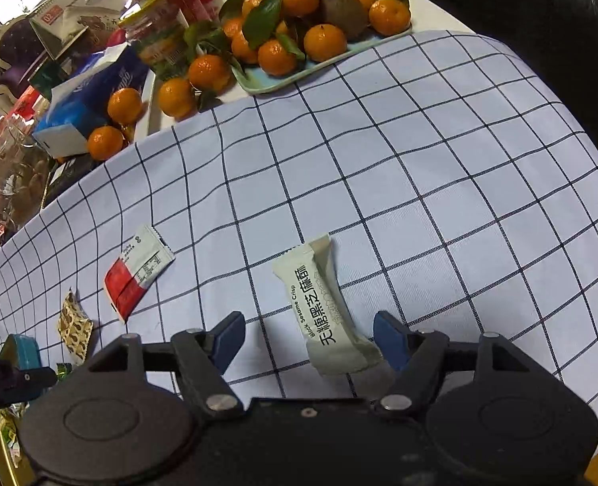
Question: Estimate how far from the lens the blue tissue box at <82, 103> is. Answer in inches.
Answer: 9.5

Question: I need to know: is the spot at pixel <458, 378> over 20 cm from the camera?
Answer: No.

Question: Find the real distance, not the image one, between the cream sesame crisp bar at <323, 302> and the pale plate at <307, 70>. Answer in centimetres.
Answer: 20.0

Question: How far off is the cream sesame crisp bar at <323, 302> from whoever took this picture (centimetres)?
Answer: 16.2

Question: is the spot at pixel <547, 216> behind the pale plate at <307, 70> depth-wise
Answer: No.

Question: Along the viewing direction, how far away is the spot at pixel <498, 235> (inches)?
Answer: 6.2

